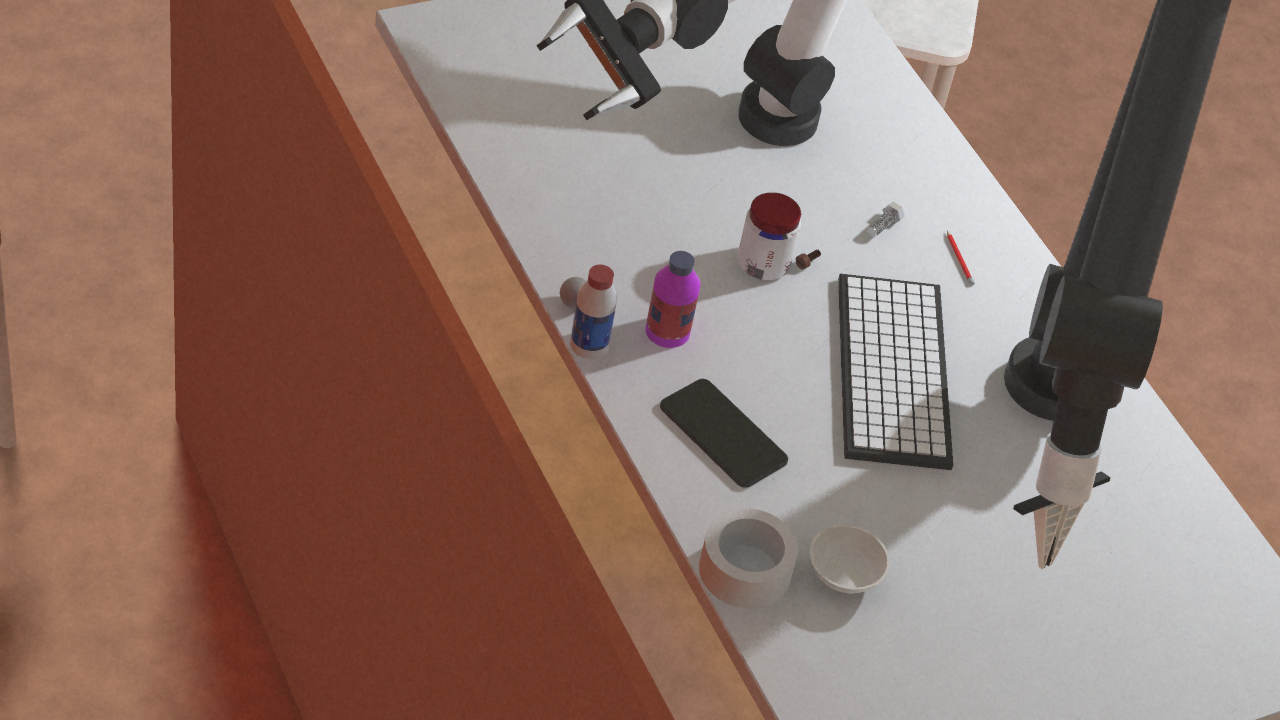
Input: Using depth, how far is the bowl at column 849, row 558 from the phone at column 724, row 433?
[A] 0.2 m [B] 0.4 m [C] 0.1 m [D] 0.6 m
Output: [A] 0.2 m
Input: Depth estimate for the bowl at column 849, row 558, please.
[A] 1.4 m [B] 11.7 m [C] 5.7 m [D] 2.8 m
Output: [D] 2.8 m
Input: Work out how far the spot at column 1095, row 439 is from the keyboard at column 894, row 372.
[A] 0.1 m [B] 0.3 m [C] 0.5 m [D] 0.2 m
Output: [C] 0.5 m
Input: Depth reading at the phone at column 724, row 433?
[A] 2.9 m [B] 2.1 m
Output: [A] 2.9 m
